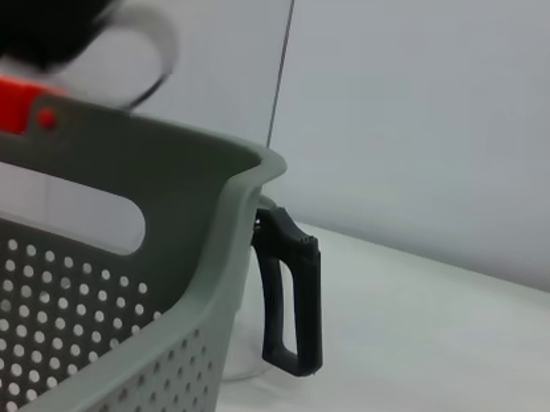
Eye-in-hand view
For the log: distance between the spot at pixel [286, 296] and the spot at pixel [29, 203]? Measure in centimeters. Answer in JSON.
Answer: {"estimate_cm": 20.0}
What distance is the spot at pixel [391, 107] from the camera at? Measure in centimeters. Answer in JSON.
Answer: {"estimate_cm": 88.4}
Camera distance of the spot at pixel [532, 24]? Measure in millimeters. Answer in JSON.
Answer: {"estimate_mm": 821}
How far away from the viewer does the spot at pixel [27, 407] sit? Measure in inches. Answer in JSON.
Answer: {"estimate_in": 7.0}
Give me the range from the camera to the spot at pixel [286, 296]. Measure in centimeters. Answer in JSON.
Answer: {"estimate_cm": 60.3}
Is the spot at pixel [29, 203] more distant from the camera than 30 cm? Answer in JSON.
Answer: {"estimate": true}
